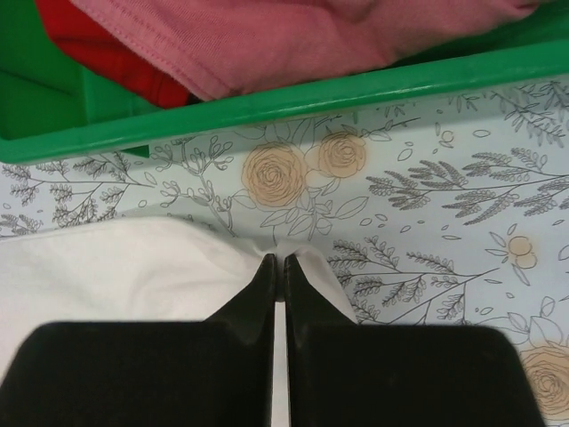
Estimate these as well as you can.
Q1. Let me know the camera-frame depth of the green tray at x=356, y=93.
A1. 0.135 metres.

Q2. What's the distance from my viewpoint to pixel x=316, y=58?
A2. 0.148 metres.

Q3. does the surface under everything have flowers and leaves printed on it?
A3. yes, it does

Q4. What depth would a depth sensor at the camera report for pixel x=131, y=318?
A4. 0.220 metres.

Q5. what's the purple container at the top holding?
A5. it's green, not purple, and holds red and pink fabric

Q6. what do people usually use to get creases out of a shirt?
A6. an iron

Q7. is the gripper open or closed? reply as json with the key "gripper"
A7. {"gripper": "closed"}

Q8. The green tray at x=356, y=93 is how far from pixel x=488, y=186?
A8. 0.097 metres.

